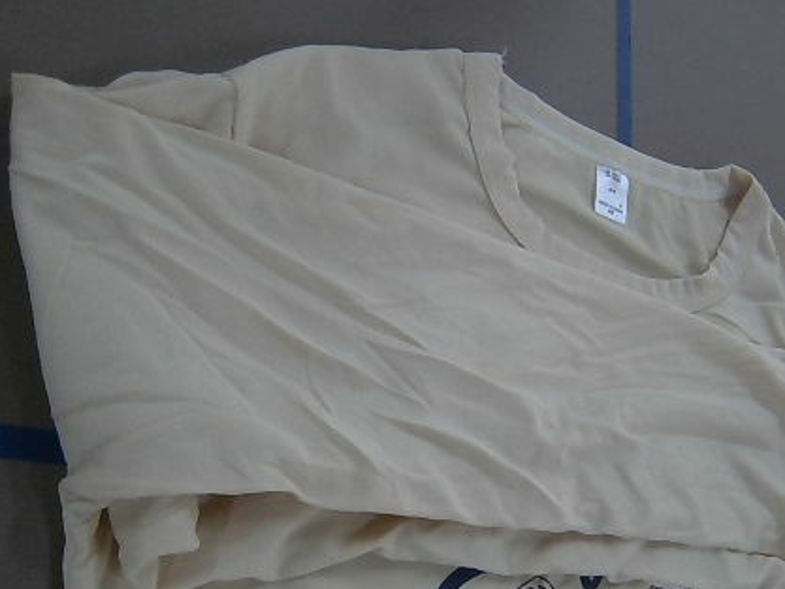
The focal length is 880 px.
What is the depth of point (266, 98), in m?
0.322
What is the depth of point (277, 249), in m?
0.309
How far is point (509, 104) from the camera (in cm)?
39.1
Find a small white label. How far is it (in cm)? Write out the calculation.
Position in the image: (610, 183)
Edges: (610, 218), (613, 169)
Span in the image = sqrt((613 - 610)^2 + (218 - 169)^2) = 49 px
Actual span ≈ 2.5 cm
Depth = focal length * actual span / span in the image = 880 * 2.5 / 49 = 44.9 cm
